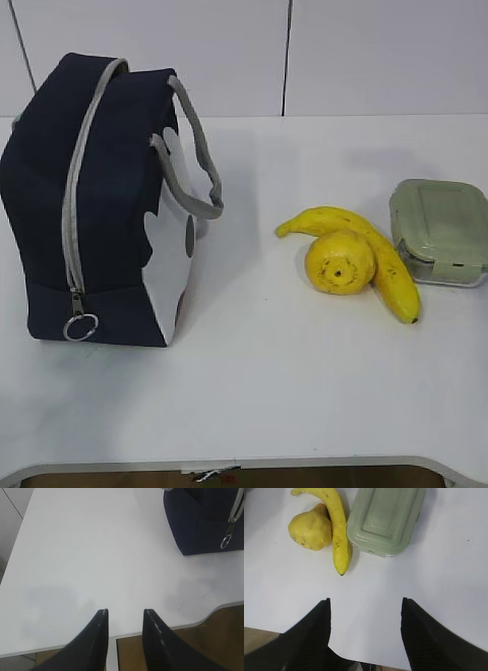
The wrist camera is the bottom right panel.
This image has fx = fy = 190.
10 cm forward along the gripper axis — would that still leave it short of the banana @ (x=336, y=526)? Yes.
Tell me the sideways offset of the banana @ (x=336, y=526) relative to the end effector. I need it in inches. It comes to 1.8 in to the left.
